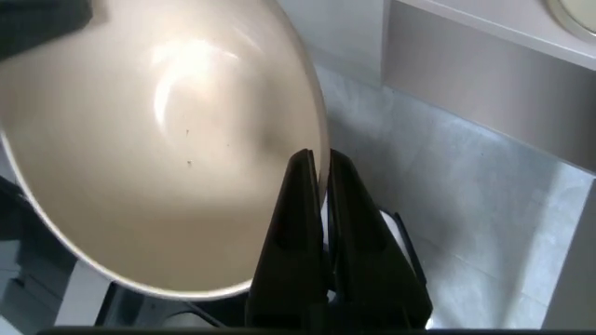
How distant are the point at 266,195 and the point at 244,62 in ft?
0.246

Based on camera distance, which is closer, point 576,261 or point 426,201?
point 576,261

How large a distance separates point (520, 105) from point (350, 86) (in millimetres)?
339

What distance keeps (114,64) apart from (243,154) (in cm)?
9.2

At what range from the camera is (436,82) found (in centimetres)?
59.0

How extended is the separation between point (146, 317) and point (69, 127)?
26.3 cm

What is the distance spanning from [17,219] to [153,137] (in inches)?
12.84

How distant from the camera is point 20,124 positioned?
159 mm

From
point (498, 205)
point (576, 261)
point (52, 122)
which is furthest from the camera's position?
point (498, 205)

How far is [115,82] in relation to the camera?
18.1 centimetres

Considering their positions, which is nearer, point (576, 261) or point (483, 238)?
point (576, 261)

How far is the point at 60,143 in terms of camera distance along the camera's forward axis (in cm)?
17.3

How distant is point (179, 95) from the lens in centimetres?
18.9

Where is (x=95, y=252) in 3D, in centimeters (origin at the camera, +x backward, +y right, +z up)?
(-15.7, -10.4, -4.5)

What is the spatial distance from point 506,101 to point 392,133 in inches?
8.89

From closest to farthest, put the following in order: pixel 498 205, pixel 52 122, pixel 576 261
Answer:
pixel 52 122 < pixel 576 261 < pixel 498 205

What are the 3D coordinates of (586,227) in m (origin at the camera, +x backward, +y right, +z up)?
(-0.487, 0.473, -0.099)

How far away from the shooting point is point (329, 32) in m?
0.427

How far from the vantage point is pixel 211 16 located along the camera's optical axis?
15.8 centimetres

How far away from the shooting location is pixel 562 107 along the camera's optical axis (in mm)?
508

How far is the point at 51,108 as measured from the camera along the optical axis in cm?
16.9

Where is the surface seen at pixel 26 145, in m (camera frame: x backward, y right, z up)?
(-0.160, -0.143, 0.011)

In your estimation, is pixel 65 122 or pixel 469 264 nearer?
pixel 65 122
